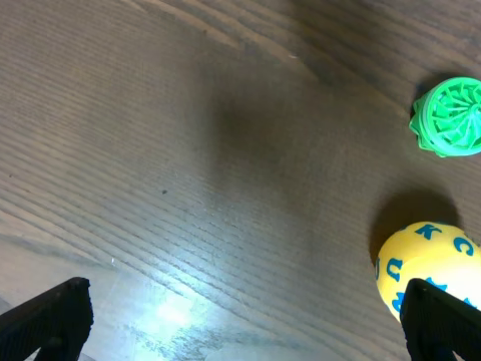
For the ball, what's the left/right correction for the gripper?
(A) 10.5cm right (B) 10.5cm left

A

How far forward is the ball, measured from the fingertips along where the gripper points?
(A) 7.3cm (B) 15.8cm

A

